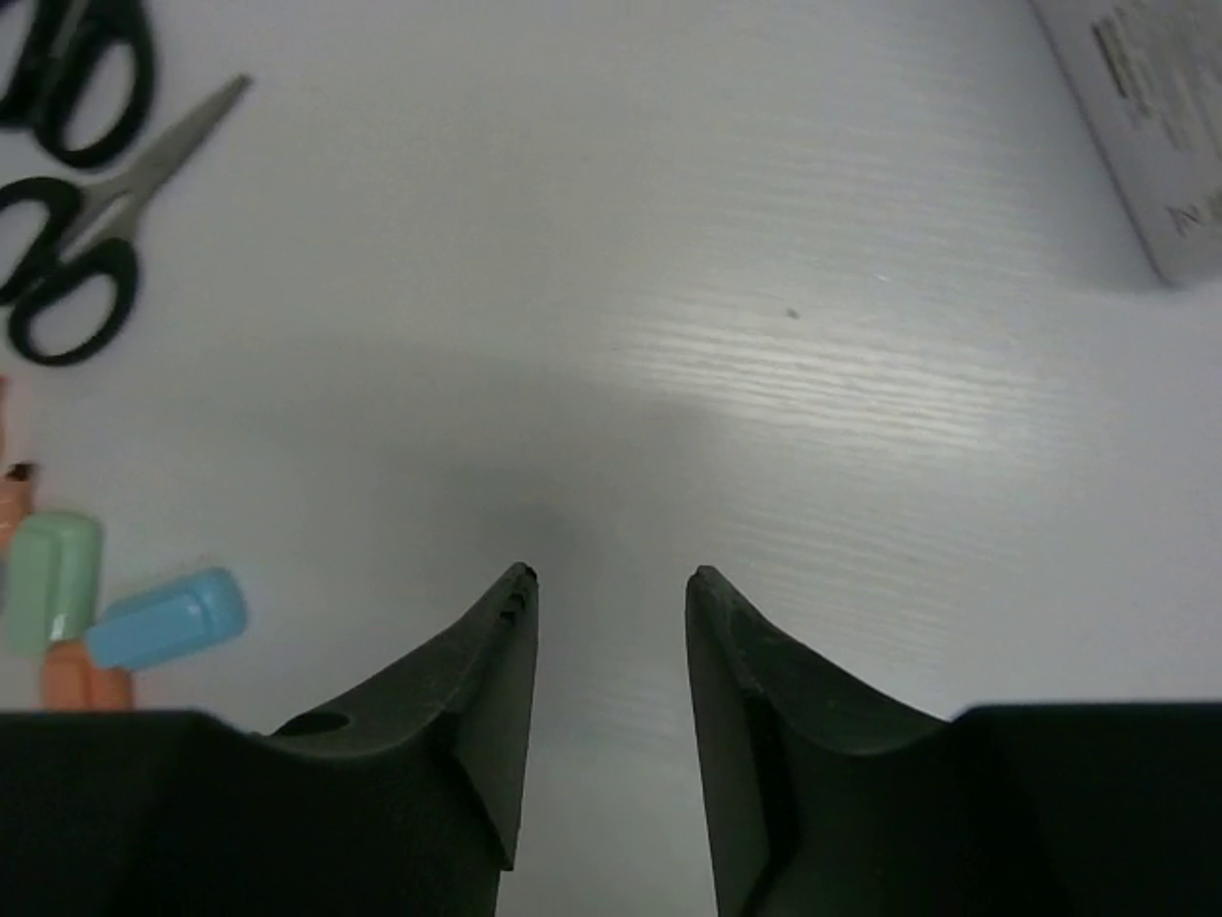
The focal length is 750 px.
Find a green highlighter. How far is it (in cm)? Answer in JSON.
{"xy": [58, 545], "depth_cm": 23.8}
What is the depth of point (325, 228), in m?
0.237
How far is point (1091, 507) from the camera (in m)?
0.227
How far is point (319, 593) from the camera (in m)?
0.246
